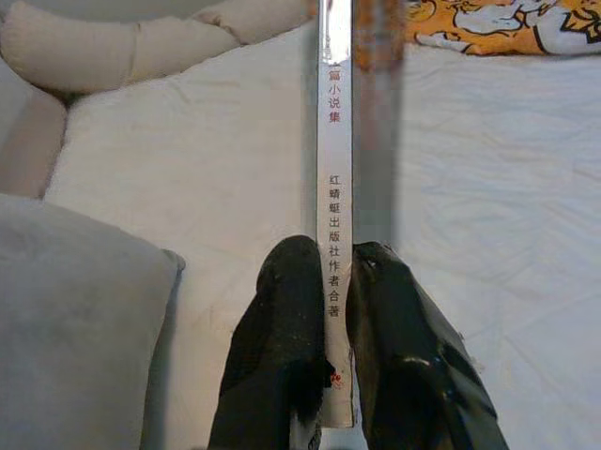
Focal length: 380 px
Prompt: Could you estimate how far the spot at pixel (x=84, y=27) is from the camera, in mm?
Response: 876 millimeters.

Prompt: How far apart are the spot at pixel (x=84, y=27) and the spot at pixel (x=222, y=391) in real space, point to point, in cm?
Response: Just about 107 centimeters.

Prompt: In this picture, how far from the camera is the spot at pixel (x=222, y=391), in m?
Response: Somewhere near 0.06 meters.

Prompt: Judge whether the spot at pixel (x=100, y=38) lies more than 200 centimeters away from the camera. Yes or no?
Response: no

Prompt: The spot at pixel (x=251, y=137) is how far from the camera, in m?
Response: Roughly 0.59 meters.

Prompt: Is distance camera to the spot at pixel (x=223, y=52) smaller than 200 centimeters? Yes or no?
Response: yes

